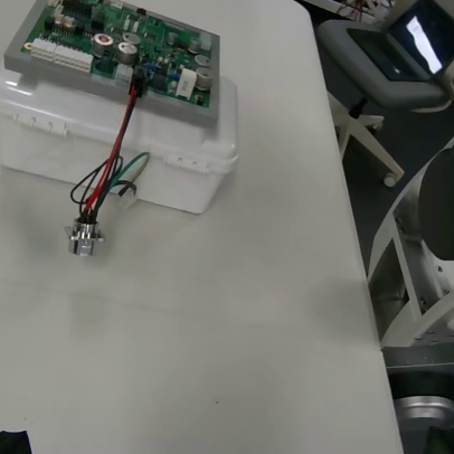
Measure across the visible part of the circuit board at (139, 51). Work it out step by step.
Real size: about 19.1 cm
Opposite edges: (27, 20), (218, 74)
Size in the image = sqrt((218 - 27)^2 + (74 - 20)^2) = 198 px
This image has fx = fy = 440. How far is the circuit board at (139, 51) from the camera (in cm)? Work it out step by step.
Depth = focal length * real size / size in the image = 440 * 19.1 / 198 = 42.4 cm
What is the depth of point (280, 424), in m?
0.427
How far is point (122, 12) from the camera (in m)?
0.476
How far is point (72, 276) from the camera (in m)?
0.436
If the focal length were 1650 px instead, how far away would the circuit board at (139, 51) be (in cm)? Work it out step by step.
Depth = focal length * real size / size in the image = 1650 * 19.1 / 198 = 159.2 cm
